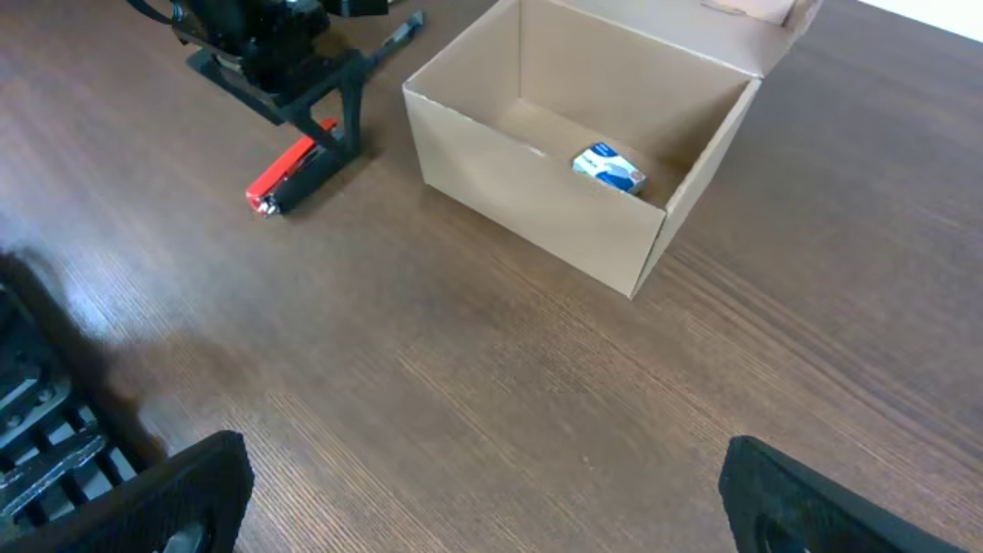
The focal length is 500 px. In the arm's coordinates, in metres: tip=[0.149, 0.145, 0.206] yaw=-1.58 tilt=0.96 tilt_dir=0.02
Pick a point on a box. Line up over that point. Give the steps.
Box: at (510, 106)
Spot straight below the gripper: (504, 530)
Gap right in the image ≈ 0.009 m
Gap up in the image ≈ 0.343 m
Image right, in the arm's axes = (cos(yaw), sin(yaw)) = (cos(-1.58), sin(-1.58)) = (-0.009, -1.000)
Image up, in the arm's axes = (-sin(yaw), cos(yaw)) = (1.000, -0.009)
Move = gap right * image right + gap up * image up = 0.009 * (-0.009, -1.000) + 0.343 * (1.000, -0.009) = (0.343, -0.012) m
New position = tip + move = (0.149, 0.145) + (0.343, -0.012) = (0.492, 0.133) m
Distance to move = sqrt(0.343^2 + (-0.012)^2) = 0.343 m
Already lined up (within 0.02 m)? 0.343 >= 0.02, so no
